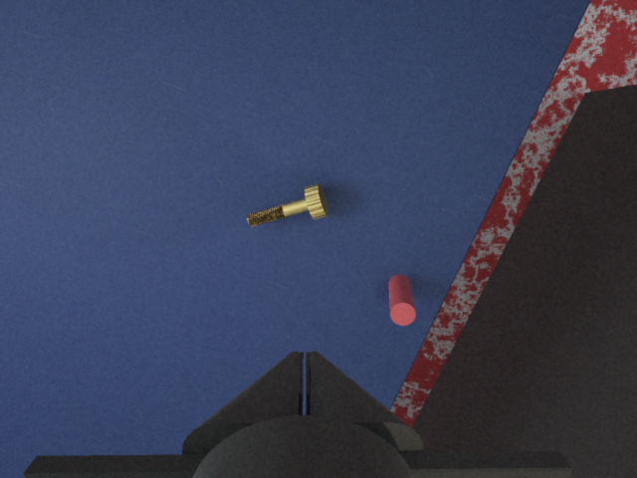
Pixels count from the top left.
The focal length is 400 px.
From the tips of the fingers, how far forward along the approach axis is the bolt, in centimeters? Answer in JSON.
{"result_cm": 29.3}
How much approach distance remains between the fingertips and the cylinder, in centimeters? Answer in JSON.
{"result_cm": 23.4}
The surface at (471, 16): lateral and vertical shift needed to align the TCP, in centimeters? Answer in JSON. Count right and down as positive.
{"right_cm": 16.5, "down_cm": -18.1}
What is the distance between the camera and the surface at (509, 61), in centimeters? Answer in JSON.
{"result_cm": 40.2}
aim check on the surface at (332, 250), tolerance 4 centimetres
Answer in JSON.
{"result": false}
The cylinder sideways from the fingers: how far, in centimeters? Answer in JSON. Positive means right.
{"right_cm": 9.6}
